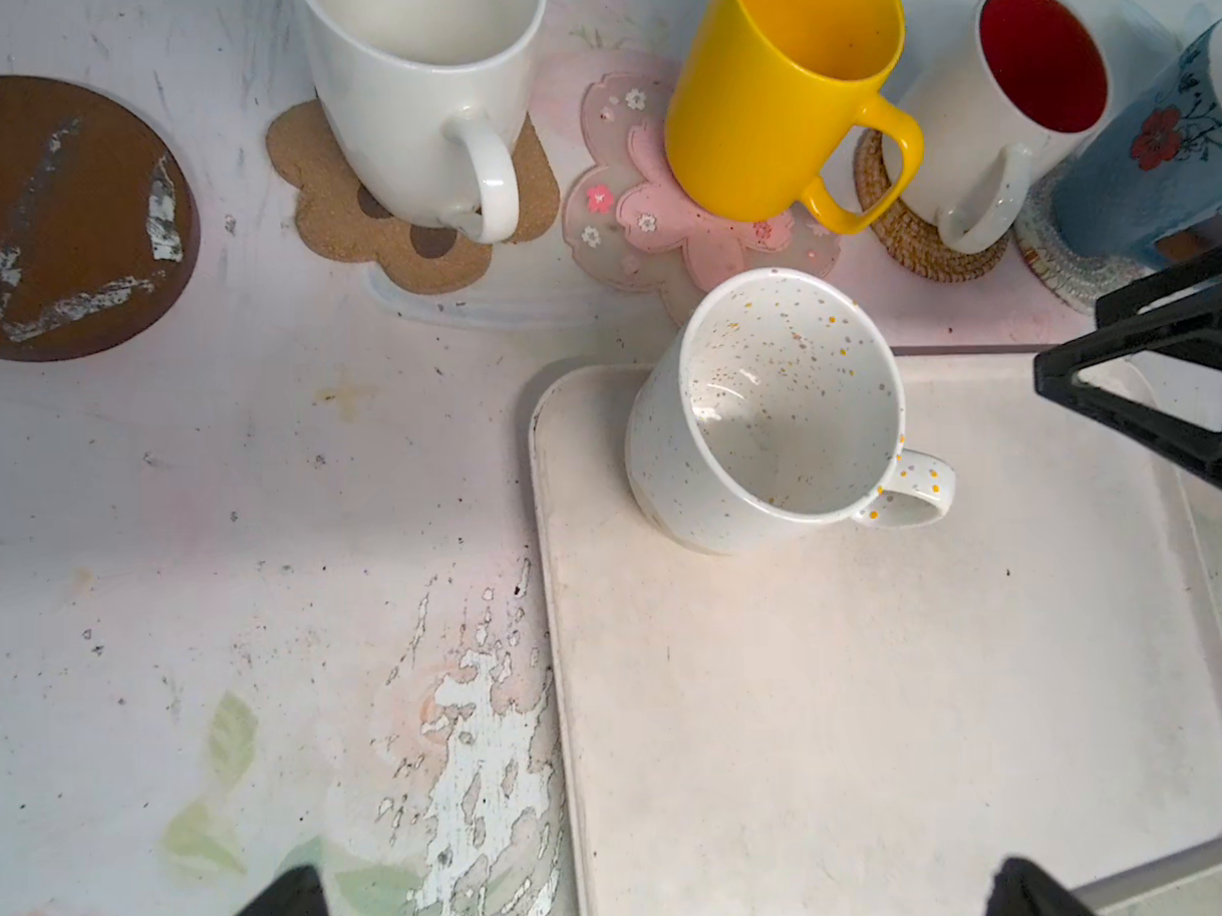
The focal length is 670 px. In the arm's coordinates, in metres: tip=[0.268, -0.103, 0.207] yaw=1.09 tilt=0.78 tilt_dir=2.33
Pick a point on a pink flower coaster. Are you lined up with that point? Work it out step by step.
Pink flower coaster: pixel (653, 230)
Spot straight below the gripper: (512, 741)
Gap right in the picture: about 0.059 m
Gap up in the picture: about 0.229 m
Picture right, in the arm's axes = (cos(yaw), sin(yaw)) = (cos(1.09), sin(1.09)) = (0.462, 0.887)
Picture up, in the arm's axes = (-sin(yaw), cos(yaw)) = (-0.887, 0.462)
Move = gap right * picture right + gap up * picture up = 0.059 * (0.462, 0.887) + 0.229 * (-0.887, 0.462) = (-0.176, 0.158) m
Target = tip + move = (0.268, -0.103) + (-0.176, 0.158) = (0.092, 0.055) m
Length of the move = sqrt((-0.176)^2 + 0.158^2) = 0.237 m
Lined up (within 0.02 m)? 0.237 >= 0.02, so no
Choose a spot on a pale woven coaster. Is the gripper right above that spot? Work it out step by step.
Pale woven coaster: pixel (1061, 272)
Spot straight below the gripper: (512, 741)
Gap right in the picture: about 0.323 m
Gap up in the picture: about 0.250 m
Picture right, in the arm's axes = (cos(yaw), sin(yaw)) = (cos(1.09), sin(1.09)) = (0.462, 0.887)
Picture up, in the arm's axes = (-sin(yaw), cos(yaw)) = (-0.887, 0.462)
Move = gap right * picture right + gap up * picture up = 0.323 * (0.462, 0.887) + 0.250 * (-0.887, 0.462) = (-0.073, 0.402) m
Target = tip + move = (0.268, -0.103) + (-0.073, 0.402) = (0.195, 0.299) m
Length of the move = sqrt((-0.073)^2 + 0.402^2) = 0.409 m
Lined up (within 0.02 m)? 0.409 >= 0.02, so no
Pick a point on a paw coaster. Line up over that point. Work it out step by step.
Paw coaster: pixel (340, 200)
Spot straight below the gripper: (512, 741)
Gap right in the picture: about -0.086 m
Gap up in the picture: about 0.212 m
Picture right, in the arm's axes = (cos(yaw), sin(yaw)) = (cos(1.09), sin(1.09)) = (0.462, 0.887)
Picture up, in the arm's axes = (-sin(yaw), cos(yaw)) = (-0.887, 0.462)
Move = gap right * picture right + gap up * picture up = -0.086 * (0.462, 0.887) + 0.212 * (-0.887, 0.462) = (-0.228, 0.022) m
Target = tip + move = (0.268, -0.103) + (-0.228, 0.022) = (0.040, -0.081) m
Length of the move = sqrt((-0.228)^2 + 0.022^2) = 0.229 m
Lined up before the move (within 0.02 m)? 0.229 >= 0.02, so no
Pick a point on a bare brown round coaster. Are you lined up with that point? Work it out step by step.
Bare brown round coaster: pixel (18, 215)
Spot straight below the gripper: (512, 741)
Gap right in the picture: about -0.195 m
Gap up in the picture: about 0.183 m
Picture right, in the arm's axes = (cos(yaw), sin(yaw)) = (cos(1.09), sin(1.09)) = (0.462, 0.887)
Picture up, in the arm's axes = (-sin(yaw), cos(yaw)) = (-0.887, 0.462)
Move = gap right * picture right + gap up * picture up = -0.195 * (0.462, 0.887) + 0.183 * (-0.887, 0.462) = (-0.252, -0.088) m
Target = tip + move = (0.268, -0.103) + (-0.252, -0.088) = (0.016, -0.191) m
Length of the move = sqrt((-0.252)^2 + (-0.088)^2) = 0.267 m
Lined up (within 0.02 m)? 0.267 >= 0.02, so no
